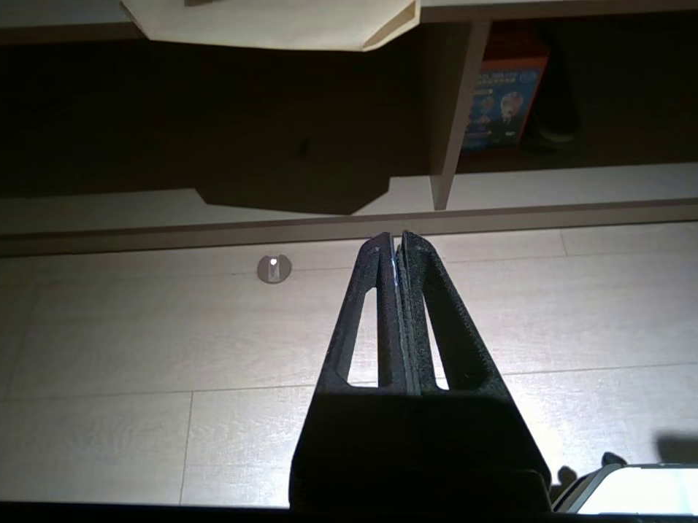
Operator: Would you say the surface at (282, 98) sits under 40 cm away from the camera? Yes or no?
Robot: no
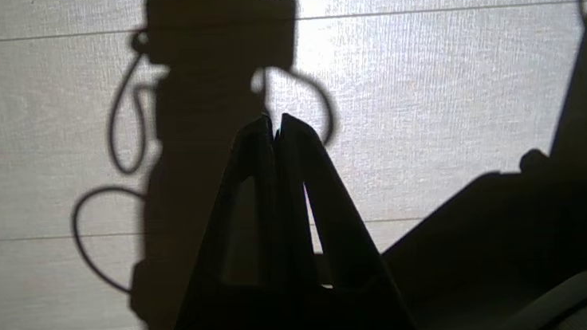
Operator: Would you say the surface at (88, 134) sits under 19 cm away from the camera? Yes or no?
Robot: no
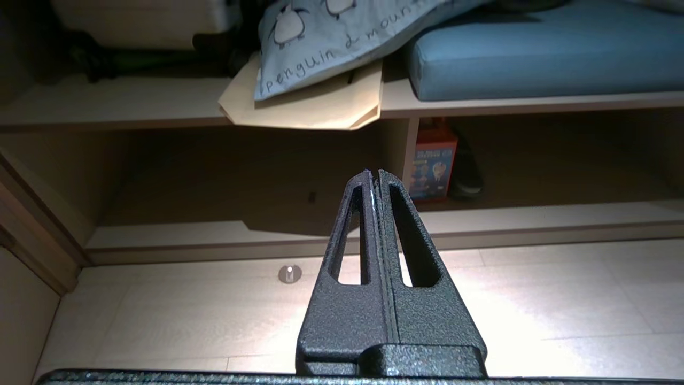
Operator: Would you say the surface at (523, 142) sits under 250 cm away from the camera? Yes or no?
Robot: yes
